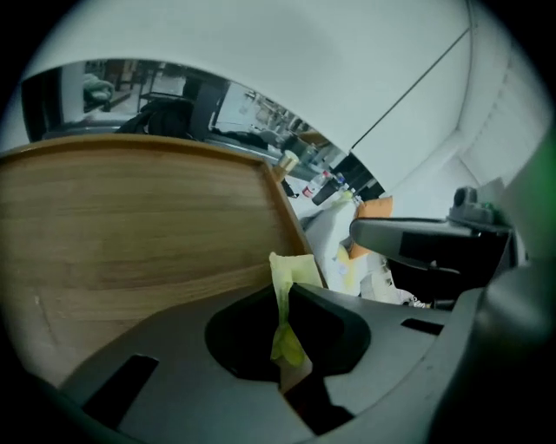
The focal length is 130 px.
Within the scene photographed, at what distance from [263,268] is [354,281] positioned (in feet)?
3.548

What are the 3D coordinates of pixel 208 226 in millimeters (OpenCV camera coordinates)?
(-65, 6, 110)

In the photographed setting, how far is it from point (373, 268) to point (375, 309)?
5.475ft

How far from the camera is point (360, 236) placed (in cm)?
11.2

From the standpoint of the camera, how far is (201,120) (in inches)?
15.17

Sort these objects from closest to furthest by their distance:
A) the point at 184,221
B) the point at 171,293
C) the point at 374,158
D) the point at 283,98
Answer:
the point at 171,293, the point at 184,221, the point at 283,98, the point at 374,158

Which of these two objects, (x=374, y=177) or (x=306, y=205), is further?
(x=374, y=177)

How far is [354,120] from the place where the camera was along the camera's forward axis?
1.838 ft

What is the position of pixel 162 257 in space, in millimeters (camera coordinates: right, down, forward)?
(-88, 28, 76)

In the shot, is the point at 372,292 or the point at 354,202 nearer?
the point at 354,202

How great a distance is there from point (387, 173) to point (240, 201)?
1793mm

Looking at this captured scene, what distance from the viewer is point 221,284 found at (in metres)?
0.091

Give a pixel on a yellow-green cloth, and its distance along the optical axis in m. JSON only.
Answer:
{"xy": [286, 323], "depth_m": 0.095}

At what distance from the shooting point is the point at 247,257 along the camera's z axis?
11.5 centimetres

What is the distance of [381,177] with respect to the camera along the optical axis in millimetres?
1280

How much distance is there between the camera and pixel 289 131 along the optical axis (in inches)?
41.46

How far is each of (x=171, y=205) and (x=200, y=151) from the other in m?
0.083

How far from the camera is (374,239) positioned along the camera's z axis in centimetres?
9.8
